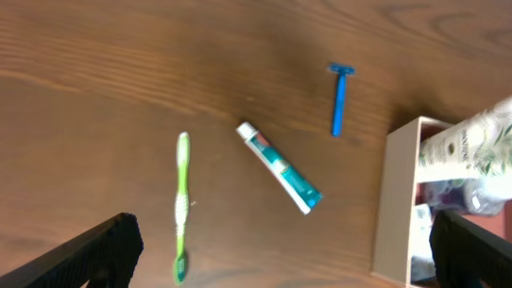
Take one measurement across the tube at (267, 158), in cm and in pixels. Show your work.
Actual size ≈ 14.5 cm
Edges: (237, 128), (314, 205)
Size in pixels = √((314 − 237)² + (205 − 128)²) = 109 px
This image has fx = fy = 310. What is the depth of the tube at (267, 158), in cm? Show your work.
Distance from the camera = focal length × actual size ÷ size in pixels = 310 × 14.5 ÷ 109 = 41.2 cm
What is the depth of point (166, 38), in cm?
46.1
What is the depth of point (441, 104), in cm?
48.2
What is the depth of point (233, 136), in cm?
42.6
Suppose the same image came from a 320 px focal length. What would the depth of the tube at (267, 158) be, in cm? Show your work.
Distance from the camera = focal length × actual size ÷ size in pixels = 320 × 14.5 ÷ 109 = 42.6 cm
